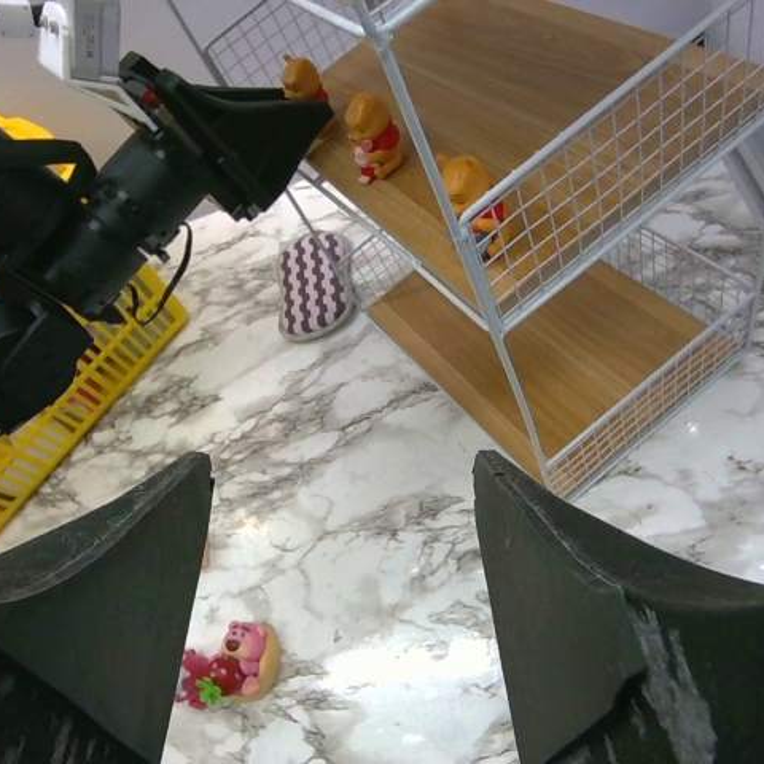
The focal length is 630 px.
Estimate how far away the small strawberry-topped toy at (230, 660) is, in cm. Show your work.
Physical size ≈ 5.9 cm
Opposite edges: (225, 699), (235, 622)
Size in pixels = √((235 - 225)² + (699 - 622)²) = 78 px
Depth = focal length · physical size / size in pixels = 630 · 5.9 / 78 = 47.7 cm
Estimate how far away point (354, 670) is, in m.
0.49
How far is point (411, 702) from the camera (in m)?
0.47
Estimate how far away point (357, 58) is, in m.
0.47
